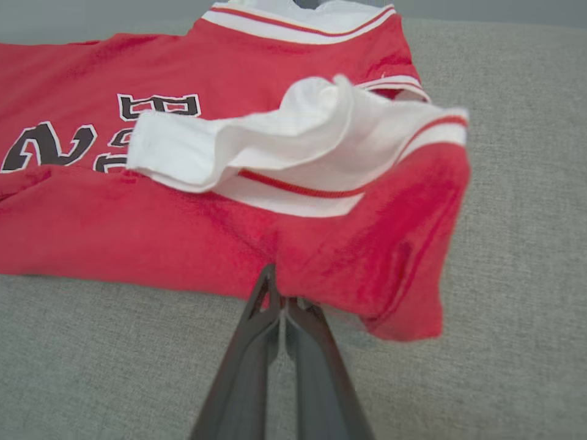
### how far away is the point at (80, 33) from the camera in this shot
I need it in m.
0.262 m

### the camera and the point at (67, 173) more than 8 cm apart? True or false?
True

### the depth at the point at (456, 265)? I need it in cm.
14.3 cm

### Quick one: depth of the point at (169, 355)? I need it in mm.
132 mm

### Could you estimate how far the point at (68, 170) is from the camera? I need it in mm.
159 mm

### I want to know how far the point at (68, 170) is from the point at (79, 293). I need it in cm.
6.8 cm

